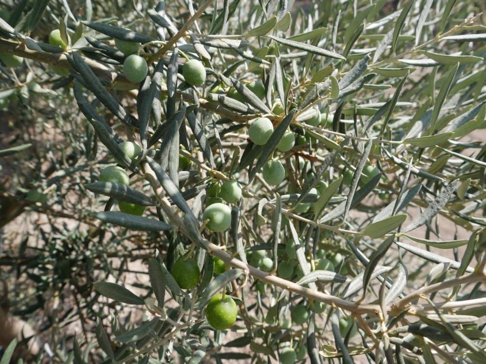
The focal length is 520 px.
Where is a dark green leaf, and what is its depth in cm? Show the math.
Pixel: (117, 293)
Endpoints: (93, 283), (143, 303)
Apparent span = sqrt((143 - 93)^2 + (303 - 283)^2) = 54 px
True span: about 3.6 cm
Distance from the camera = focal length * true span / apparent span = 520 * 3.6 / 54 = 34.7 cm
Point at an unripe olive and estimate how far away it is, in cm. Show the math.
Pixel: (221, 312)
Endpoints: (220, 329), (222, 295)
Apparent span = sqrt((222 - 220)^2 + (329 - 295)^2) = 34 px
True span: about 2.2 cm
Distance from the camera = focal length * true span / apparent span = 520 * 2.2 / 34 = 33.6 cm
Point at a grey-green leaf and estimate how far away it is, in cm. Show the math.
Pixel: (132, 221)
Endpoints: (92, 215), (172, 228)
Apparent span = sqrt((172 - 92)^2 + (228 - 215)^2) = 81 px
True span: about 4.5 cm
Distance from the camera = focal length * true span / apparent span = 520 * 4.5 / 81 = 28.9 cm
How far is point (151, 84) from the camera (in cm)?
35.8
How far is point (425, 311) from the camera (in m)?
0.326
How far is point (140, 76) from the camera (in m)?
0.355
